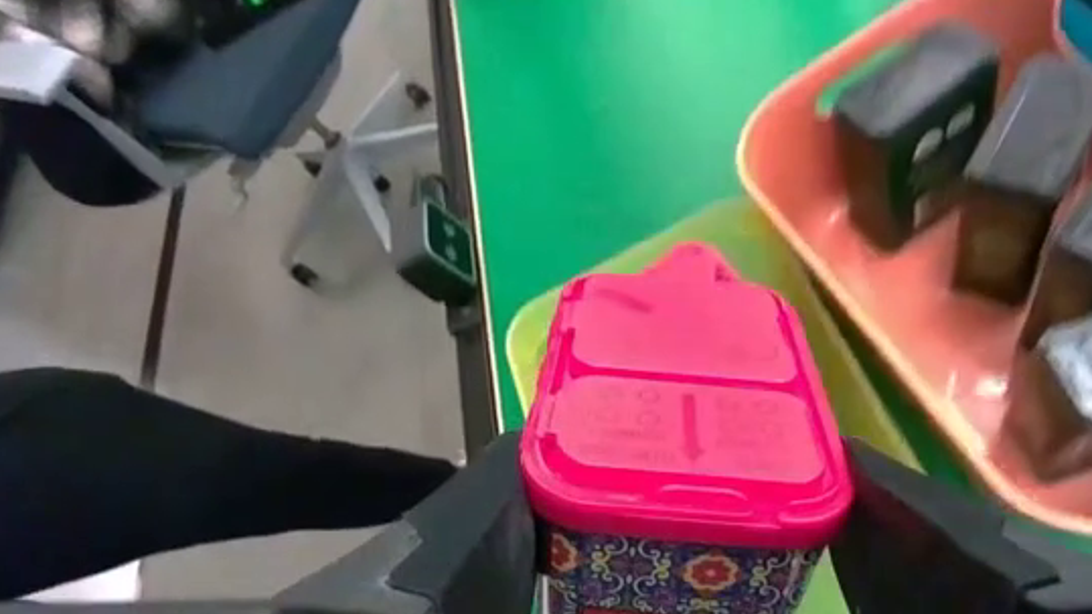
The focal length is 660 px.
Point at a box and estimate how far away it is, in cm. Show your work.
Pixel: (685, 477)
Edge pixels: (527, 491), (842, 465)
Size in pixels = sqrt((842 - 527)^2 + (491 - 465)^2) = 316 px
Actual size: about 4.3 cm
Depth = focal length * actual size / size in pixels = 660 * 4.3 / 316 = 9.0 cm
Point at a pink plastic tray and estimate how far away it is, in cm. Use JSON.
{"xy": [943, 335], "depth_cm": 28.7}
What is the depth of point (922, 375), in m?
0.284
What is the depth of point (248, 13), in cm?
65.2
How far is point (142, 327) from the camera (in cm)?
207.3
